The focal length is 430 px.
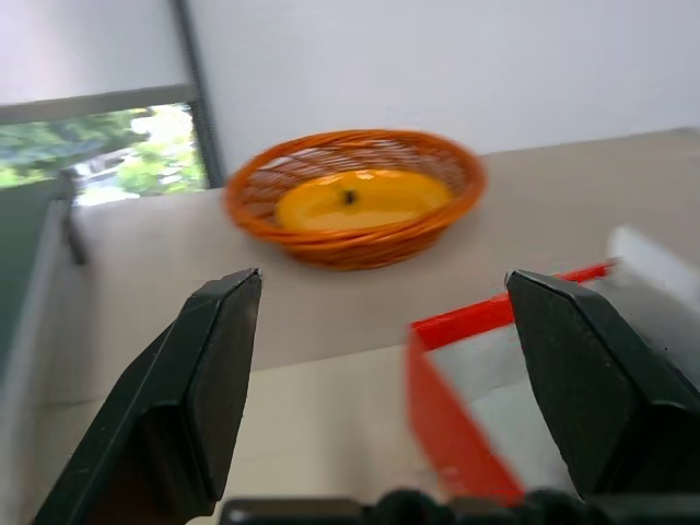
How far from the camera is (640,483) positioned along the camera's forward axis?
6.4 centimetres

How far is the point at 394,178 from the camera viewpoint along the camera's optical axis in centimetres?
50.2

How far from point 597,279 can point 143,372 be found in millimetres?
276

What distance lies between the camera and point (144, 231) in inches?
19.95

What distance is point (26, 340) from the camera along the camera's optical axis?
0.847 ft

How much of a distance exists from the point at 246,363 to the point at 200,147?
0.727 m

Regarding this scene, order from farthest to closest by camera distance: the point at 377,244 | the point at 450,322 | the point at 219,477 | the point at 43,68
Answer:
the point at 43,68
the point at 377,244
the point at 450,322
the point at 219,477

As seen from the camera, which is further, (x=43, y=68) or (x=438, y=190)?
(x=43, y=68)

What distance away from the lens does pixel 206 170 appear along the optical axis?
761 mm

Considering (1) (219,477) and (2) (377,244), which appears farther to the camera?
(2) (377,244)

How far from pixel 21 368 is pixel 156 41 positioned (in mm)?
593

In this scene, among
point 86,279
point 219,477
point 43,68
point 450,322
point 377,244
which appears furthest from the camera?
point 43,68

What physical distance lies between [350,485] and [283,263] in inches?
9.46

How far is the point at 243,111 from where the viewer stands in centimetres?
72.6

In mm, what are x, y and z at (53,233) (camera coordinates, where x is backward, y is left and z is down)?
(-382, 265, -28)

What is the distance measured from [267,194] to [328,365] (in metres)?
0.249

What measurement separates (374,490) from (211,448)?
194 mm

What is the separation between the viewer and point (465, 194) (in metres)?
0.391

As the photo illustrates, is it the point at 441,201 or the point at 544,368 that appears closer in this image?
the point at 544,368

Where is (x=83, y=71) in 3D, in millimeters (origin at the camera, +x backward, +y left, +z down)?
(-660, 410, -300)

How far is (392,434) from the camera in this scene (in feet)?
0.853

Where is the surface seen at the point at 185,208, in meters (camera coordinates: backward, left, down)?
(-0.553, 0.209, -0.072)

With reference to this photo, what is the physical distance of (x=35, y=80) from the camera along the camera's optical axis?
652 millimetres
